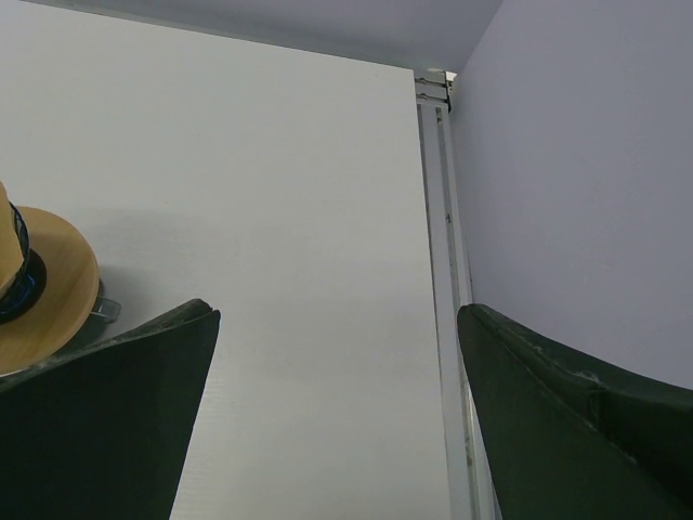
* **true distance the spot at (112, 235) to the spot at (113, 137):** 118 mm
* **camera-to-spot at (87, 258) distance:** 301 mm
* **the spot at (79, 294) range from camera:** 290 mm
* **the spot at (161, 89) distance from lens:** 487 mm
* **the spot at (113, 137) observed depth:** 449 mm
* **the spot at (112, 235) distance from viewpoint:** 406 mm
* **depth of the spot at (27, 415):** 61 mm
